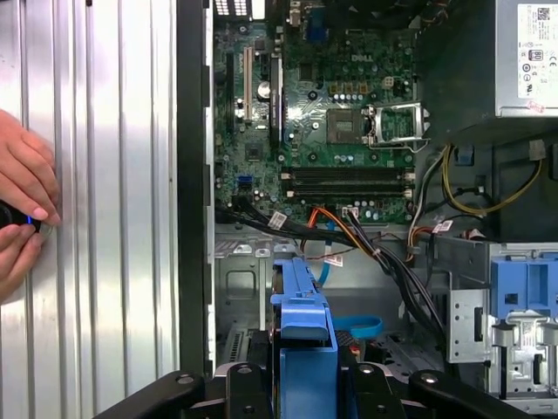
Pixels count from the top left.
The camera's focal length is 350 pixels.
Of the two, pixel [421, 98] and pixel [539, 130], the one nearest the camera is pixel [539, 130].
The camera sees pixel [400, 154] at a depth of 42.3 cm.
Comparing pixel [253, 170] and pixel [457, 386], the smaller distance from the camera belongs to pixel [457, 386].
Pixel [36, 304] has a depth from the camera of 42.8 cm.
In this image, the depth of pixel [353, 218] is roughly 38.4 cm.
